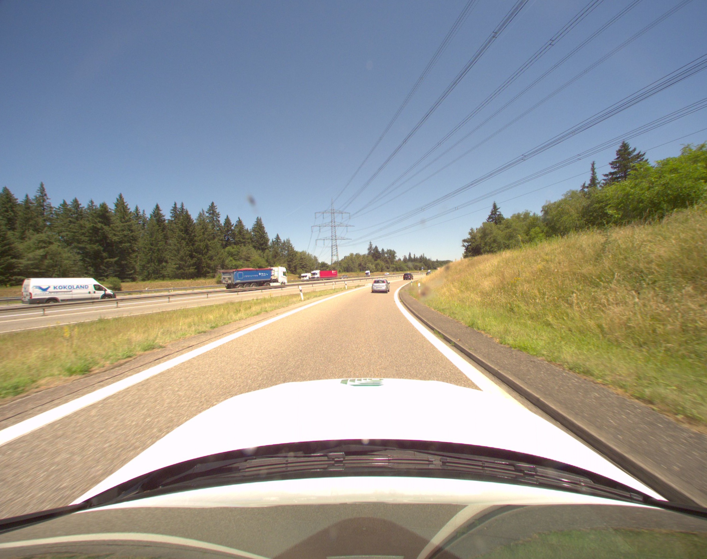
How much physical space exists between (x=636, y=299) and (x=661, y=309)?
52cm

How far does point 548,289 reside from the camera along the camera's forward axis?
9241 millimetres

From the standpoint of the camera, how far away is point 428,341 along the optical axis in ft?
22.3

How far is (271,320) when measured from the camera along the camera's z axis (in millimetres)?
9845

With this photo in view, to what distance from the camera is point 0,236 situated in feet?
209

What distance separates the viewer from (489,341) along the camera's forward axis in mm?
6046

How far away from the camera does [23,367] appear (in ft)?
15.6

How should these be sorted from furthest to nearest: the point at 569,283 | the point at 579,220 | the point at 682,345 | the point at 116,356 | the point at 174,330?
the point at 579,220
the point at 569,283
the point at 174,330
the point at 116,356
the point at 682,345

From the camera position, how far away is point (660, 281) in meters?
6.30

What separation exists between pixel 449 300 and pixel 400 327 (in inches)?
235

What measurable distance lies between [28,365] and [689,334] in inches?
444

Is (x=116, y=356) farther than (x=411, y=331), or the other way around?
(x=411, y=331)

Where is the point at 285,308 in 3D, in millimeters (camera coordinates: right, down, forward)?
(-3937, 1624, 14337)

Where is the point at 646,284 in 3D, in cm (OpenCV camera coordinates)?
(716, 16, 657)

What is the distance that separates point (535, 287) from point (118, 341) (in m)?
13.3

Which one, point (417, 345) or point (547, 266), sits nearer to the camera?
point (417, 345)

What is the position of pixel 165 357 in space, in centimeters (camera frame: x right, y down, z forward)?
(-385, 156, 527)

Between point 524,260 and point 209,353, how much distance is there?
16299 mm

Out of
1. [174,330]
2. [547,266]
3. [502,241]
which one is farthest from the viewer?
[502,241]

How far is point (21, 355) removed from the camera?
211 inches

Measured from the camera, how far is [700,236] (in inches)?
258

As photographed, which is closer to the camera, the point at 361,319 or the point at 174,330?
the point at 174,330

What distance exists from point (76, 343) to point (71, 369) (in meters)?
2.01
